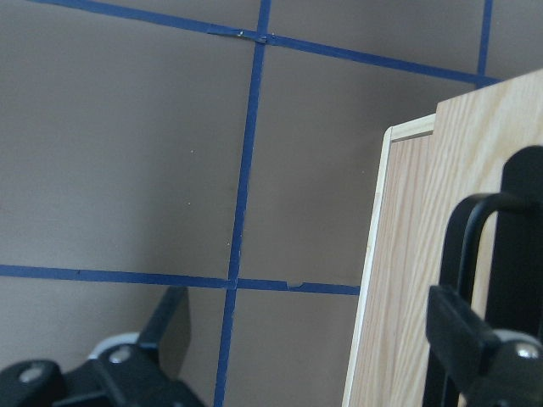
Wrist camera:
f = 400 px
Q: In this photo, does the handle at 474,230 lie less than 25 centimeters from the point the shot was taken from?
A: Yep
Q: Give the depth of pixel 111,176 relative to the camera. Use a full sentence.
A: The photo places pixel 111,176 at a depth of 35.4 centimeters.
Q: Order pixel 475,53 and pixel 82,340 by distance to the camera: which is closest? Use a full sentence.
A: Looking at pixel 475,53 and pixel 82,340, the camera sits closer to pixel 82,340.
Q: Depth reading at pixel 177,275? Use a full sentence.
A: Seen from the camera, pixel 177,275 lies at a depth of 36.9 centimeters.
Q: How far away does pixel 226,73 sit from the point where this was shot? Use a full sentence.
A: The z-distance from the camera to pixel 226,73 is 36.9 centimeters.
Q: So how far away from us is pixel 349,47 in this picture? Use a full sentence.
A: Measured from the camera, pixel 349,47 is 39.0 centimeters away.
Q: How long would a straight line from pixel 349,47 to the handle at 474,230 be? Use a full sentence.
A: The 3D distance between pixel 349,47 and the handle at 474,230 comes to 28.4 centimeters.
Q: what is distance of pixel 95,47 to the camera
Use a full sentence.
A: Pixel 95,47 has a depth from the camera of 34.6 centimeters.
